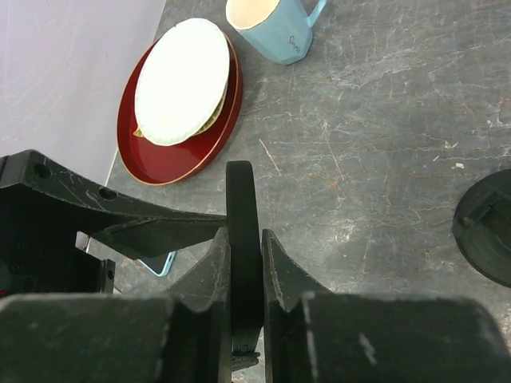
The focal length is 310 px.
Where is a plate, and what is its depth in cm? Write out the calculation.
Position in the image: (184, 76)
Endpoints: (149, 139), (215, 24)
Apparent span = √((215 − 149)² + (139 − 24)²) = 133 px
True span ≈ 20.4 cm
Depth = focal length × true span / apparent span = 310 × 20.4 / 133 = 47.5 cm
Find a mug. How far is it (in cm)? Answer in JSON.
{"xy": [275, 25], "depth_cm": 36.5}
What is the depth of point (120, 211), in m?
0.166
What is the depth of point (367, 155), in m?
0.376
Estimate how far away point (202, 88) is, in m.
0.487
